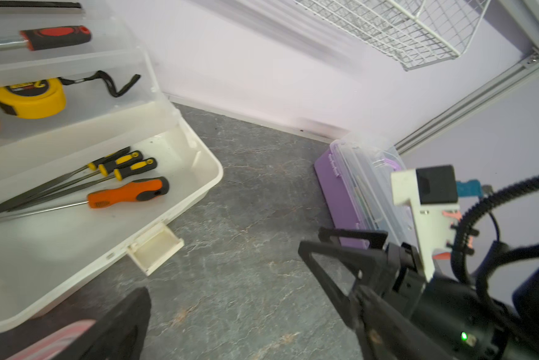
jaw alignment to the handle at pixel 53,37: Left 21.7 cm; up 11.9 cm
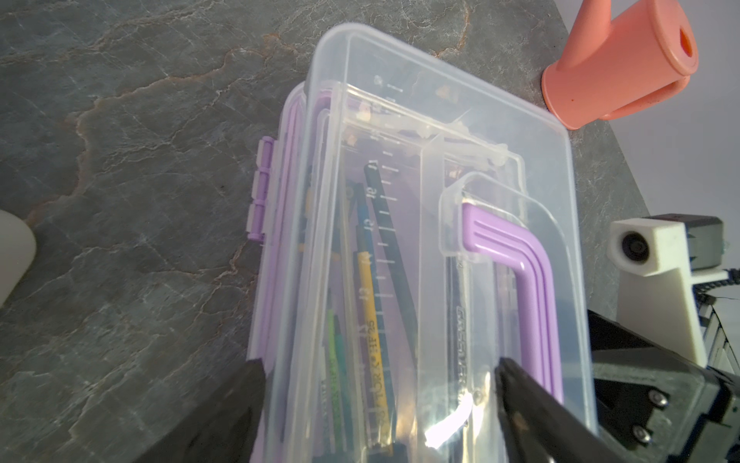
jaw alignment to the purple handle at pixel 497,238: Right 5.3 cm; up 3.4 cm
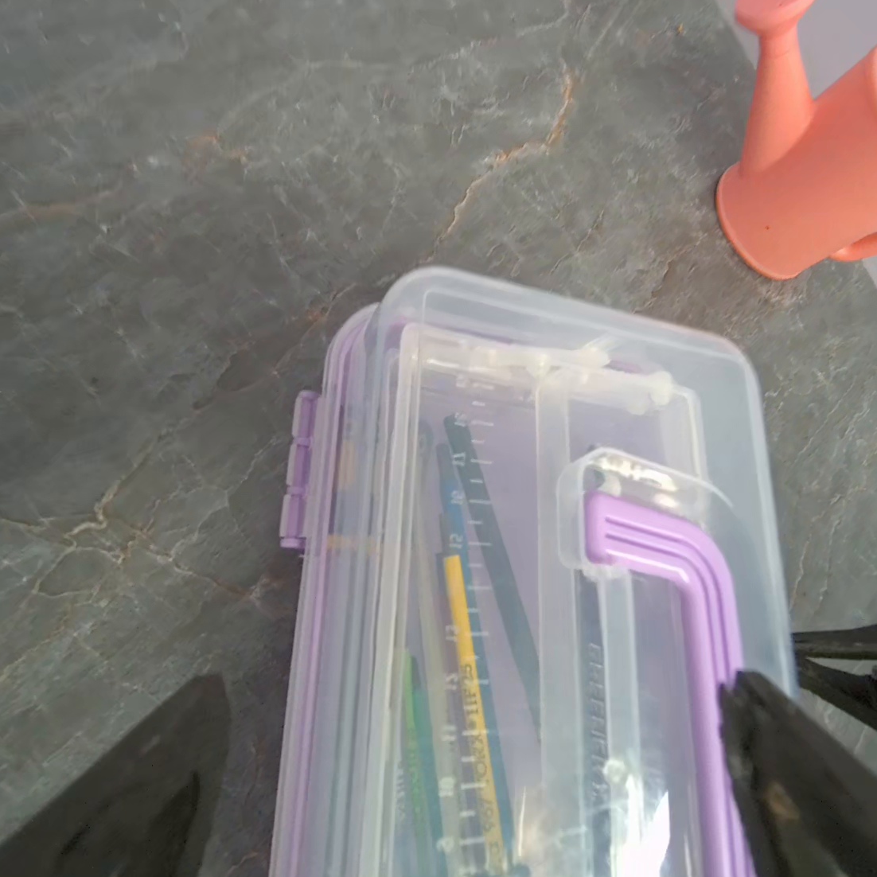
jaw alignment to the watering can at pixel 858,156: Right 23.9 cm; up 6.7 cm
